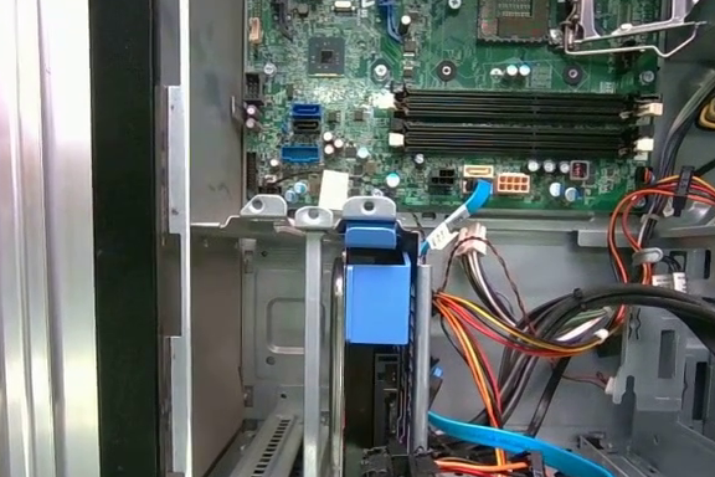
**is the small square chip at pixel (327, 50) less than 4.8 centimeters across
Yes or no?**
yes

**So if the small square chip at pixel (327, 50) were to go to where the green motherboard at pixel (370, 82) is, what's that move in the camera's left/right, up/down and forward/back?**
2.6 centimeters right, then 1.8 centimeters down, then 0.2 centimeters forward

